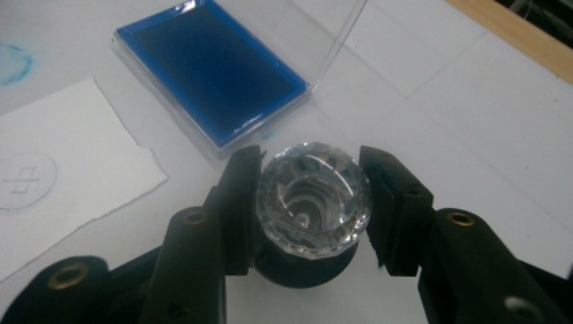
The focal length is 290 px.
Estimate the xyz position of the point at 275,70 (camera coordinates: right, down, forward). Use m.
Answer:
(-0.008, -0.070, 0.227)

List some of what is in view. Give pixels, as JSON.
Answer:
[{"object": "clear faceted stamp", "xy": [314, 199]}]

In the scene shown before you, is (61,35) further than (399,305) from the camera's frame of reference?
Yes

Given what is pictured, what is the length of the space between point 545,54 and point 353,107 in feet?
0.878

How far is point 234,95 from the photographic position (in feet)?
0.698

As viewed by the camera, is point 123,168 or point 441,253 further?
point 123,168

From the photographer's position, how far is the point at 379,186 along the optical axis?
8.6cm

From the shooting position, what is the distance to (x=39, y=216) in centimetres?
17.3

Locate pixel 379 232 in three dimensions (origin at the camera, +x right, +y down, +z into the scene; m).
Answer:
(0.027, 0.021, 0.086)

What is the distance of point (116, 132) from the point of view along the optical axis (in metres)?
0.204

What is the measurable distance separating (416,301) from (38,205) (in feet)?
0.773

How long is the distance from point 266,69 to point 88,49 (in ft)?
0.477

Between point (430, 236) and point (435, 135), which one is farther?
point (435, 135)

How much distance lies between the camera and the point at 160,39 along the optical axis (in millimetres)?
229

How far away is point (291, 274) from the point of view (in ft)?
0.328

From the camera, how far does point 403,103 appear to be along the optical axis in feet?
0.816

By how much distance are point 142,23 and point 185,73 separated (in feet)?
0.206

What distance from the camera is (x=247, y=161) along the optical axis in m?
0.095
